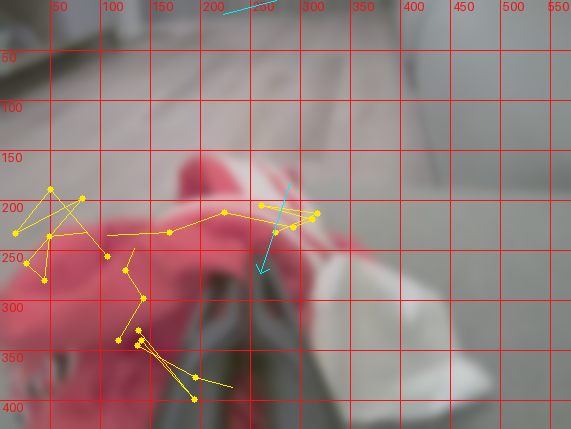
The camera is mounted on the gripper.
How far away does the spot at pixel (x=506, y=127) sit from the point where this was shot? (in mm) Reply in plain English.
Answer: Roughly 560 mm from the viewpoint.
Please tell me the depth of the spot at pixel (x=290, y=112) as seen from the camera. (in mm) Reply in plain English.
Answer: Looks like 1541 mm.
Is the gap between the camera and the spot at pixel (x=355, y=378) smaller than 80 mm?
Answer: no
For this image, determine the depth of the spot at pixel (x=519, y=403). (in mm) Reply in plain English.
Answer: Looks like 173 mm.
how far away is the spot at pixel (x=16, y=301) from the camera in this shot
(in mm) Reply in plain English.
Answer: Close to 144 mm.
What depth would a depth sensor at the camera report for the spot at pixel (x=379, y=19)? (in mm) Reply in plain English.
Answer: 2881 mm.
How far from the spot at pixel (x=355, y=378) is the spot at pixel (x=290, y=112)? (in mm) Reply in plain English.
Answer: Somewhere around 1446 mm.
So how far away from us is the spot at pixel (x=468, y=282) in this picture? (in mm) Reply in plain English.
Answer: 236 mm, roughly.
